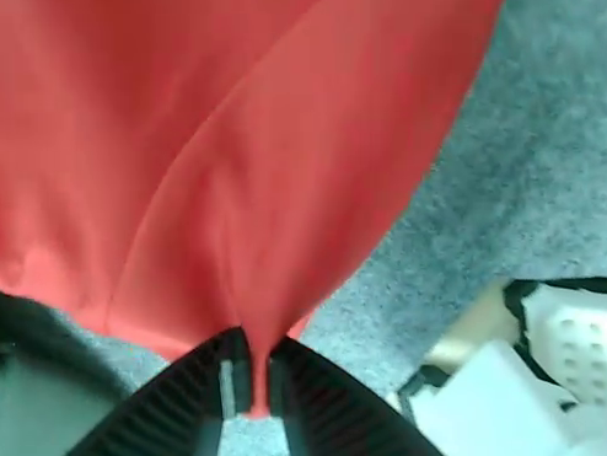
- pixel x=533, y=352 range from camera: 19.9 cm
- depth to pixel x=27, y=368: 15.5 cm
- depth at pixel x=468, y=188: 17.9 cm
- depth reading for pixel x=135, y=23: 13.9 cm
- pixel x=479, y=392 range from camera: 19.0 cm
